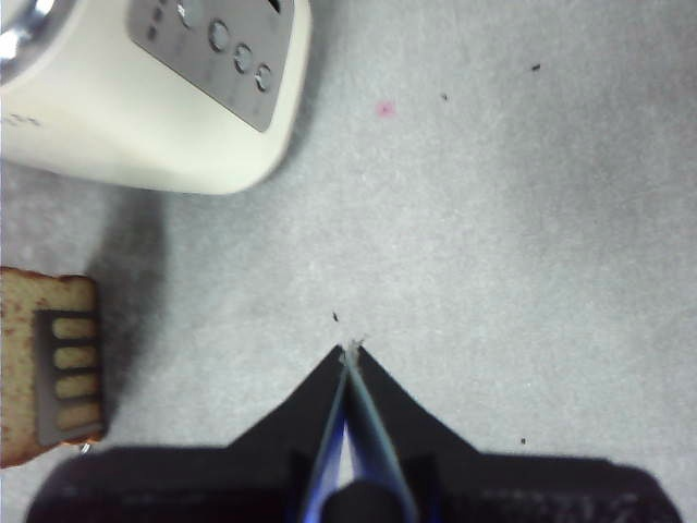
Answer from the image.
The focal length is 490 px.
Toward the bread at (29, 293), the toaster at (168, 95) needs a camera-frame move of 11.4 centimeters to the left, 8.9 centimeters down and 8.5 centimeters forward.
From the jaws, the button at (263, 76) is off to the left as seen in the photo.
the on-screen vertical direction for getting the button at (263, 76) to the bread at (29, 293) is down
